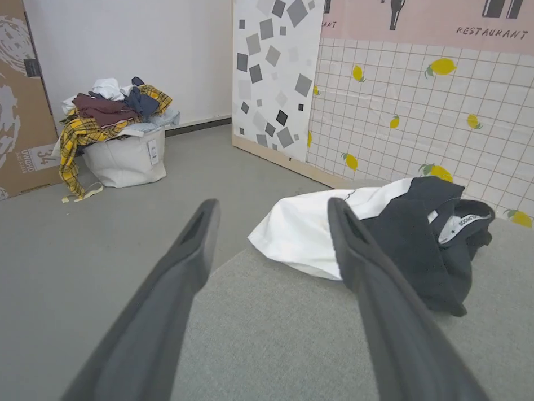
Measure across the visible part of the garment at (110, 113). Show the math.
True size ≈ 21.0 cm
Endpoints: (76, 107), (132, 118)
Size in pixels = √((132 − 76)² + (118 − 107)²) = 57 px
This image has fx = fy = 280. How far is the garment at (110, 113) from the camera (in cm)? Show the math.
Depth = focal length × true size / size in pixels = 280 × 21.0 / 57 = 103.2 cm
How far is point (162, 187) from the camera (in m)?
1.267
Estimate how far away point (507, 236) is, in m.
0.407
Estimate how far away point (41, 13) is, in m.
1.117
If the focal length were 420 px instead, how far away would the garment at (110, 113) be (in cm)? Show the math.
Depth = focal length × true size / size in pixels = 420 × 21.0 / 57 = 154.7 cm
